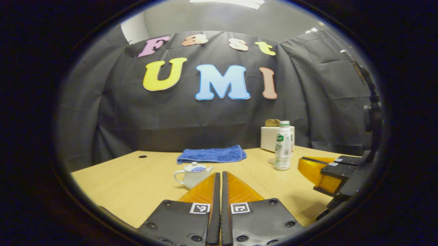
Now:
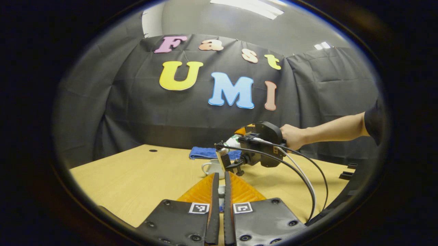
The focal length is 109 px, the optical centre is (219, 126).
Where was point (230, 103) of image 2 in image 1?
[221, 95]
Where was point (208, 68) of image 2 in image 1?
[192, 62]
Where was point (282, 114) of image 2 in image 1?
[285, 102]
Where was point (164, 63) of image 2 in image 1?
[147, 65]
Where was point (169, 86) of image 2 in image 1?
[153, 87]
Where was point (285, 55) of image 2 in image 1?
[278, 41]
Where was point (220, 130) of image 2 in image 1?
[215, 127]
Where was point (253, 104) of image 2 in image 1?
[248, 94]
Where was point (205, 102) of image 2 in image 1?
[193, 98]
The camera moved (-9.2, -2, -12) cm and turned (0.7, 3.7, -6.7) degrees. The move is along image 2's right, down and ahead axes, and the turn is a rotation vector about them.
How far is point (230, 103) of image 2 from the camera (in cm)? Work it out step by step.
Same point in image 1: (221, 95)
Lens distortion: too large to triangulate
Estimated depth ≈ 85.6 cm
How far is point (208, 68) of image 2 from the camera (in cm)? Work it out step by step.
Same point in image 1: (192, 62)
Lens distortion: too large to triangulate
Estimated depth ≈ 83.1 cm
